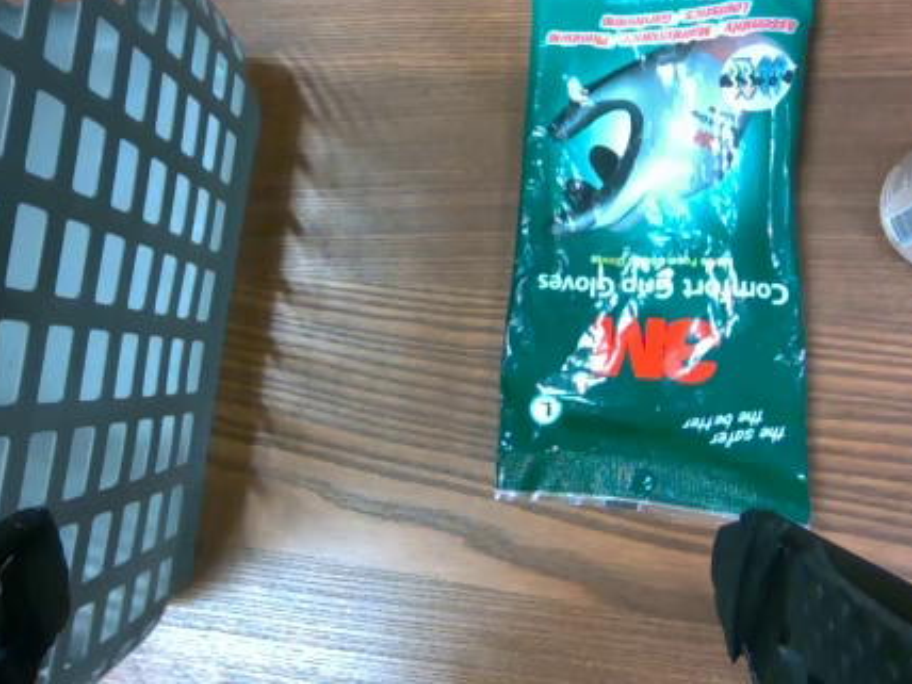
To push the packet at pixel (x=657, y=333) toward the gripper, which side of it should your hand go on, left or right, as seen from the camera?
=> Right.
To get the packet at pixel (x=657, y=333) out of the picture by the shortest sideways route, do I slide it right or left?
=> Right.
